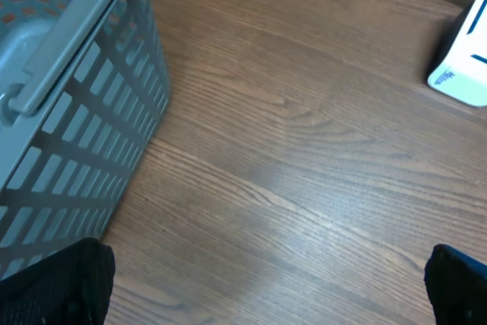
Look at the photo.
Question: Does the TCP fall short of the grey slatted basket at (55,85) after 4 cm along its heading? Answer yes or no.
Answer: yes

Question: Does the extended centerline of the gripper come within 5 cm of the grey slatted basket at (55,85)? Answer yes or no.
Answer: no

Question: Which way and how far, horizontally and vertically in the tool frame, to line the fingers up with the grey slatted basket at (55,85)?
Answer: left by 10.3 cm, then up by 2.6 cm

